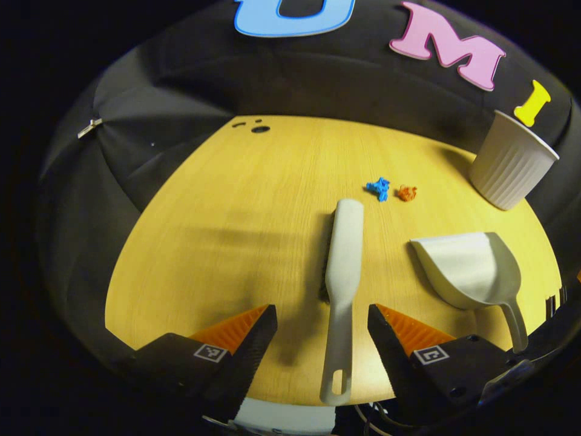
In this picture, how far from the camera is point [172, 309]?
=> roughly 0.197 m
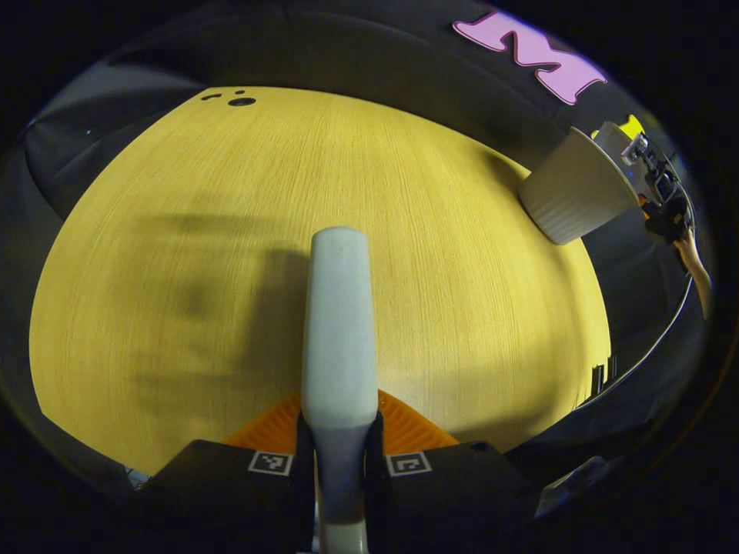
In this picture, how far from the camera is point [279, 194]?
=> roughly 0.243 m
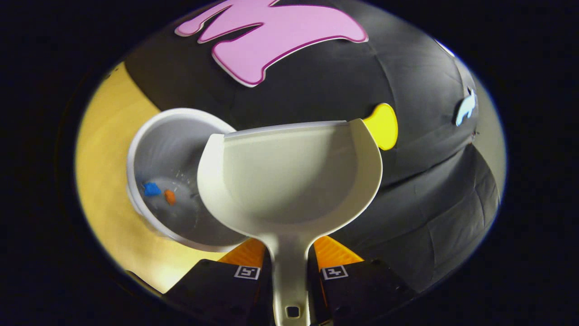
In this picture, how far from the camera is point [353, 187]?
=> roughly 0.149 m
